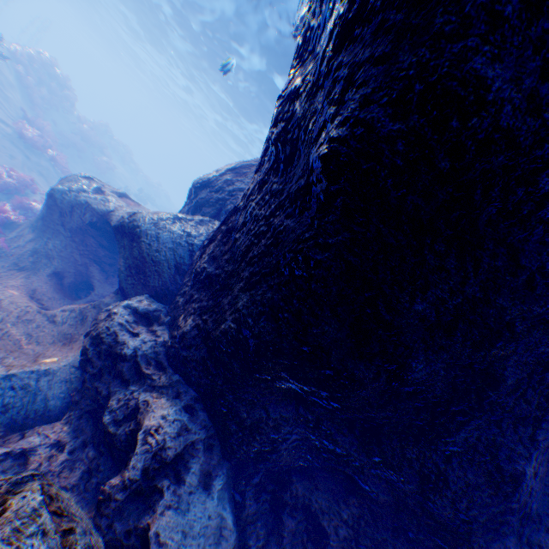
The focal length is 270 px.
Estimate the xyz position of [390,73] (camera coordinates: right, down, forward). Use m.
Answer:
(0.54, -0.94, 1.28)

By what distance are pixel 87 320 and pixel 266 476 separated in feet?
13.5

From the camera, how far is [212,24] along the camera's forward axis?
1691cm

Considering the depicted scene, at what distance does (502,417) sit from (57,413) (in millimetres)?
4720

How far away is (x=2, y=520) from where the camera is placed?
1043 millimetres

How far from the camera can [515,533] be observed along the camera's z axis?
2221mm

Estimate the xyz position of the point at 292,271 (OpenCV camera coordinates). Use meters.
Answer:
(0.14, -0.02, 2.06)

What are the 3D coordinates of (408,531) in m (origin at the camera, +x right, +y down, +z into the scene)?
(1.32, 2.53, 2.70)

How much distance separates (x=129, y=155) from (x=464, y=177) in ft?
124

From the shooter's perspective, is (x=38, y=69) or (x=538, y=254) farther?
(x=38, y=69)

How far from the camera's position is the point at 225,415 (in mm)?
3109

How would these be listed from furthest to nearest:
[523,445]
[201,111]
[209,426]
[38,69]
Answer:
1. [201,111]
2. [38,69]
3. [209,426]
4. [523,445]

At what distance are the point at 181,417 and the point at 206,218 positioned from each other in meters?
3.66

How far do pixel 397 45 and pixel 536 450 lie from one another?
9.78 ft

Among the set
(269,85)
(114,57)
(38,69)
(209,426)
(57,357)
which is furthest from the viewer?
(114,57)

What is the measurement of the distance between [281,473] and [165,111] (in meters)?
73.9

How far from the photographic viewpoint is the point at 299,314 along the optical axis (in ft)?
6.86

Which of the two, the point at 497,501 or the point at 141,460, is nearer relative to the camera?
the point at 497,501

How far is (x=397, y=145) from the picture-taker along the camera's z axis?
137cm

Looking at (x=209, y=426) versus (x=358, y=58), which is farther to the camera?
(x=209, y=426)

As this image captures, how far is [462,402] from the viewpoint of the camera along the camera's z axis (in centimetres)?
202

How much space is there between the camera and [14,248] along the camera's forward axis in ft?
23.8

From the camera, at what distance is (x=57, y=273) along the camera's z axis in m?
7.00
